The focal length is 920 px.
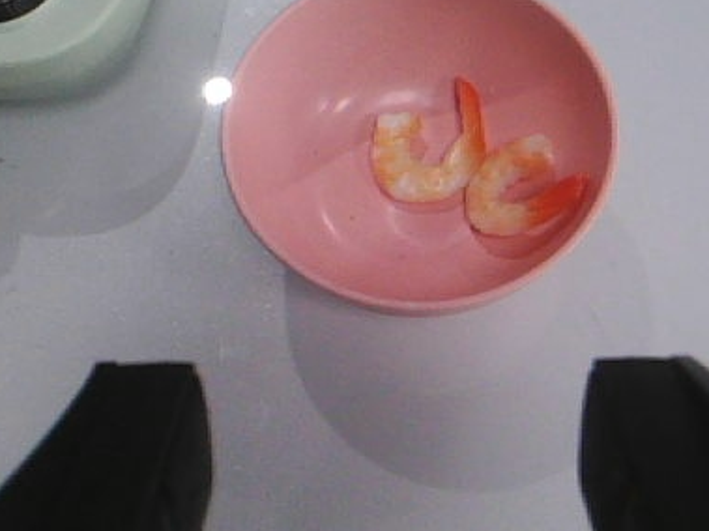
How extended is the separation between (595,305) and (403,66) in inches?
4.65

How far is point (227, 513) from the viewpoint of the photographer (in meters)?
0.327

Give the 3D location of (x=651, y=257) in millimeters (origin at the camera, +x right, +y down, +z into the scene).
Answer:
(113, -3, 351)

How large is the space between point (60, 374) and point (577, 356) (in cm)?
18.9

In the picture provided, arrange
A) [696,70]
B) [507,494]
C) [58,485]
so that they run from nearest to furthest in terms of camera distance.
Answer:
[58,485] → [507,494] → [696,70]

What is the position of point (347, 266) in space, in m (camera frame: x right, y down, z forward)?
(-0.003, 0.000, 0.338)

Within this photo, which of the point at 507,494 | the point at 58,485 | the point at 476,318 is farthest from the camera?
the point at 476,318

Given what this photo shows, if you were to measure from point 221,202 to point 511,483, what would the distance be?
6.02 inches

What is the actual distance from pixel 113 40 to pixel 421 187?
0.129 meters

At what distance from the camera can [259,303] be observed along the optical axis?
0.353m

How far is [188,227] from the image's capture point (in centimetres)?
36.6

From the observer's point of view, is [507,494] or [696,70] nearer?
[507,494]

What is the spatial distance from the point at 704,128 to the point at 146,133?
229 mm

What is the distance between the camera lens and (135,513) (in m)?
0.089

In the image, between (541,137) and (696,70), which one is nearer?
(541,137)

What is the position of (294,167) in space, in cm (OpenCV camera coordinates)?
(-2.2, -3.7, 34.4)

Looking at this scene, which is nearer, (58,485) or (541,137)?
(58,485)

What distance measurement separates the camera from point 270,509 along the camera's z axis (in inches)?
12.87

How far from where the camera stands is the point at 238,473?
332 mm

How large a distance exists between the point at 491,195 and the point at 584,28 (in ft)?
0.326

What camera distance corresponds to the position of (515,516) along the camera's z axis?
0.322 metres

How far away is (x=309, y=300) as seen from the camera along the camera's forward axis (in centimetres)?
35.3

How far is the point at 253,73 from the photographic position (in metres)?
0.323
